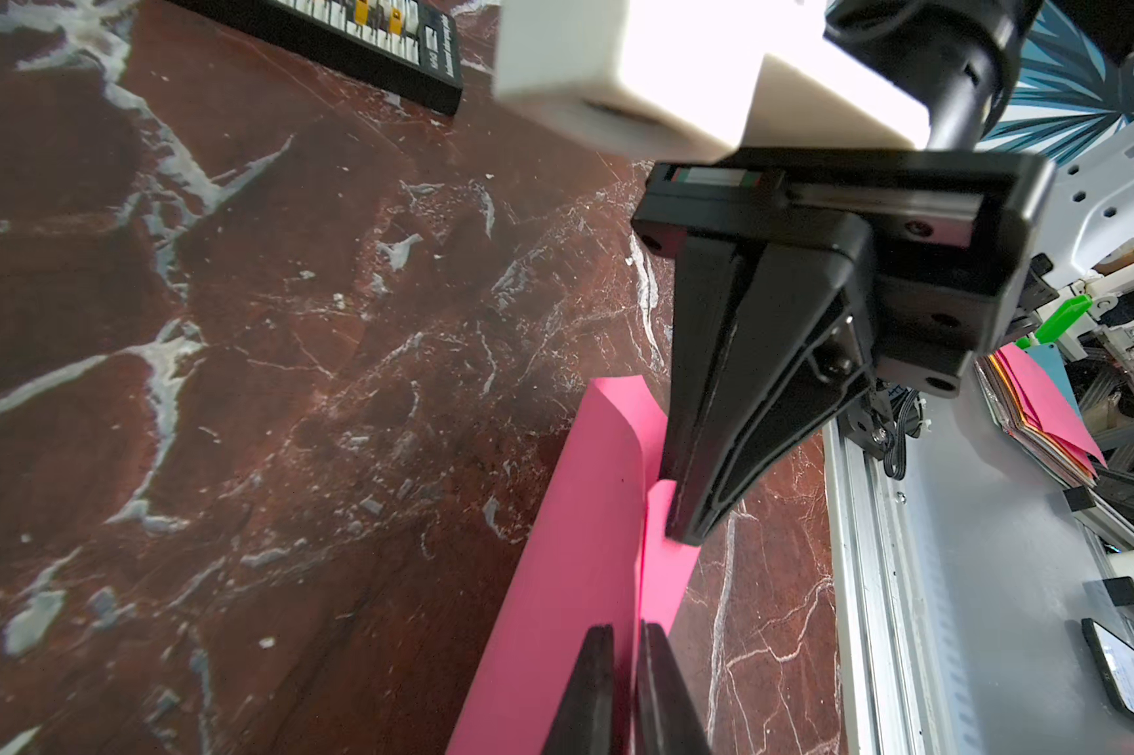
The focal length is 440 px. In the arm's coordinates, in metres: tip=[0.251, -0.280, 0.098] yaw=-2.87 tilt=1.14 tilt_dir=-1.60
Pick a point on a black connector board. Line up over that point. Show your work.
Black connector board: at (389, 42)
Where the gripper would land: (623, 640)
Gap right in the image ≈ -0.108 m
Gap up in the image ≈ 0.271 m
Image right, in the arm's axes = (cos(yaw), sin(yaw)) = (cos(-2.87), sin(-2.87)) = (-0.963, -0.268)
Image up, in the arm's axes = (-sin(yaw), cos(yaw)) = (0.268, -0.963)
Move = gap right × image right + gap up × image up = -0.108 × (-0.963, -0.268) + 0.271 × (0.268, -0.963) = (0.177, -0.232) m
New position = tip + move = (0.251, -0.280) + (0.177, -0.232) = (0.428, -0.512) m
Distance to move = √(0.177² + (-0.232)²) = 0.292 m
Lined up already (within 0.02 m)? 0.292 ≥ 0.02, so no
